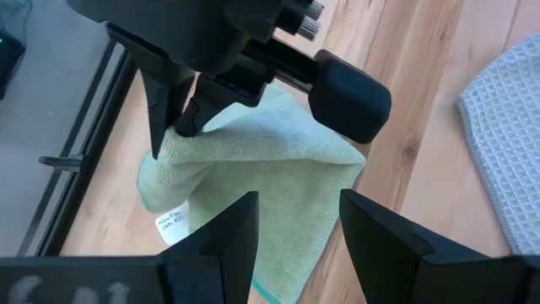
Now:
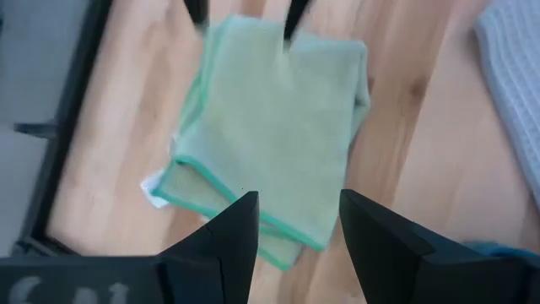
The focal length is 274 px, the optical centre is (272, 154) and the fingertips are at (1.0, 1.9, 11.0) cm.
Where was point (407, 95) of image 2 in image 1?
[400, 155]
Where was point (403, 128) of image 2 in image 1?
[397, 184]
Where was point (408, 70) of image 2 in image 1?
[402, 134]
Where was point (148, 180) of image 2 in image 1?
[162, 217]
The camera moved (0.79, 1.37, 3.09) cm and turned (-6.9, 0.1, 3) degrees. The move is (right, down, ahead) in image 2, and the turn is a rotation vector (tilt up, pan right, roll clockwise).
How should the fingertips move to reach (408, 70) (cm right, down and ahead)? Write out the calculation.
In image 1: (402, 134)
Lens distortion: small
With the camera's turn undone = (402, 134) rotated by (6.9, -0.1, -3) degrees = (402, 93)
Disparity in y = 93 - 70 = 23 px
Pixels from centre = 93 - 154 = -61 px
Depth = (focal length * move down - pixels from centre * move ahead) / disparity = (274 * 1.37 - (-61) * 3.09) / 23 = (375.38 - (-188.49)) / 23 = 563.87 / 23 = 24.5 cm
Right of the camera ≈ 12.3 cm
Down from the camera ≈ -7.6 cm
From the fingertips = (right, down, depth) - fingertips = (12.3, -7.6, 24.5) - (1.0, 1.9, 11.0) = (11.3, -9.5, 13.5) cm
If I closed now, would that point be between the fingertips? no
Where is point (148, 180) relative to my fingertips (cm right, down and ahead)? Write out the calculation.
In image 1: (162, 217)
Lens distortion: small
With the camera's turn undone = (162, 217) rotated by (6.9, -0.1, -3) degrees = (166, 189)
Disparity in x = 166 - 148 = 18 px
Pixels from centre = 166 - 272 = -106 px
Depth = (focal length * move right - pixels from centre * move ahead) / disparity = (274 * 0.79 - (-106) * 3.09) / 18 = (216.46 - (-327.54)) / 18 = 544 / 18 = 30.2 cm
Right of the camera = (x - centre x) * depth / focal length = (148 - 272) * 30.2 / 274 = -13.7 cm
Down from the camera = (y - centre y) * depth / focal length = (180 - 154) * 30.2 / 274 = 2.9 cm
From the fingertips = (right, down, depth) - fingertips = (-13.7, 2.9, 30.2) - (1.0, 1.9, 11.0) = (-14.7, 1.0, 19.2) cm
If I closed now, would that point be between the fingertips? no
